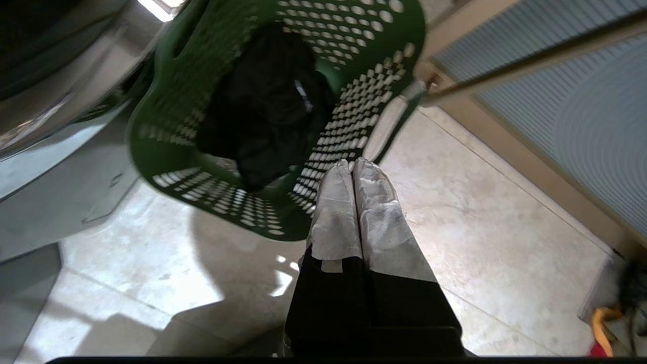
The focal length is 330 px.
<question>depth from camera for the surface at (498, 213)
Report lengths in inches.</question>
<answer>39.3 in.</answer>
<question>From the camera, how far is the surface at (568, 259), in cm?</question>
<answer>106.9 cm.</answer>
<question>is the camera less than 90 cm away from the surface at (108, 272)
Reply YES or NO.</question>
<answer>YES.</answer>
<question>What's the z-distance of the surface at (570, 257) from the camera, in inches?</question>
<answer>42.2 in.</answer>
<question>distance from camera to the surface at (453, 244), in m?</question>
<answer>0.948 m.</answer>
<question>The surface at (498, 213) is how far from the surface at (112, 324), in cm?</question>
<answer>103.2 cm.</answer>
